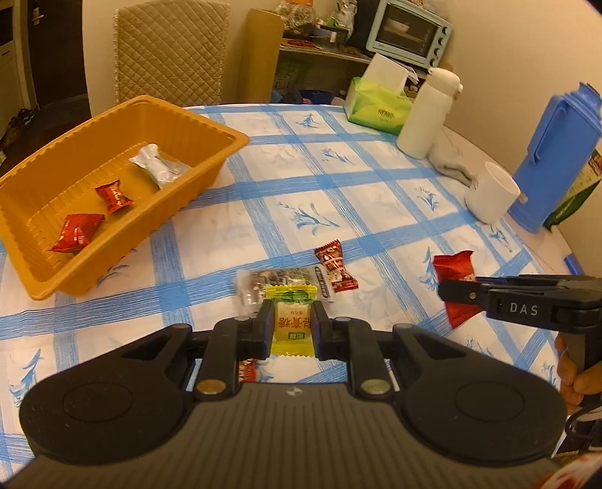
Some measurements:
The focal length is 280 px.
(1) the camera and the surface at [144, 210] more than 5 in apart? (Y/N)
Solution: Y
(2) the camera and the surface at [474, 187] more than 30 in apart? (Y/N)
Solution: N
(3) the camera and the surface at [172, 12] more than 50 in apart? (Y/N)
Solution: N
(4) the camera and the surface at [511, 325] more than 20 in apart? (Y/N)
Solution: N
(5) the camera and the surface at [265, 72] more than 51 in apart? (Y/N)
Solution: N
(6) the camera and the surface at [128, 146] more than 9 in apart? (Y/N)
Solution: Y
